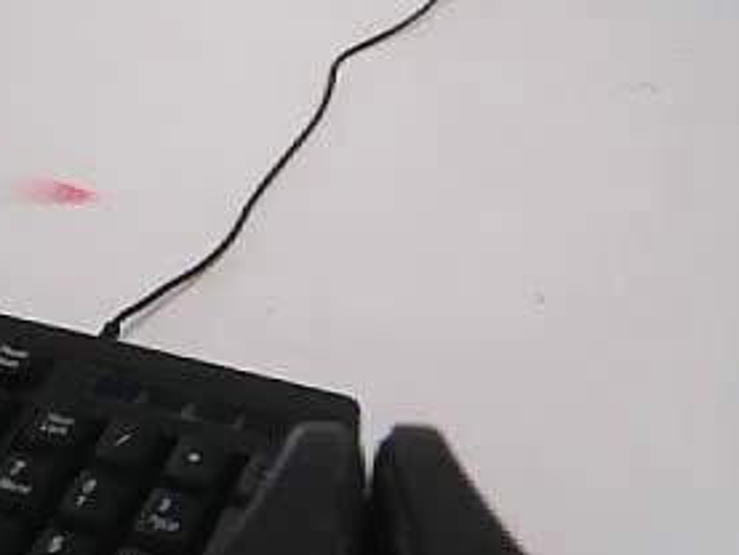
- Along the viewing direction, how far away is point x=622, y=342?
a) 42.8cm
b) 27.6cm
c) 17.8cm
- a
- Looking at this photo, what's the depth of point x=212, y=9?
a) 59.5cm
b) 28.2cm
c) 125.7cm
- a
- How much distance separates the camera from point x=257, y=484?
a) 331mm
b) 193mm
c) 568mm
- a
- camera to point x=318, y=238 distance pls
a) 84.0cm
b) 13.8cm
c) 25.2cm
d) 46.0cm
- d
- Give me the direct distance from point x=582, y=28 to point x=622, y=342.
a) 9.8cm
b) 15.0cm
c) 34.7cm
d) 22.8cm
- d
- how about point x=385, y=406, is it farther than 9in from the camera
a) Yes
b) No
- a
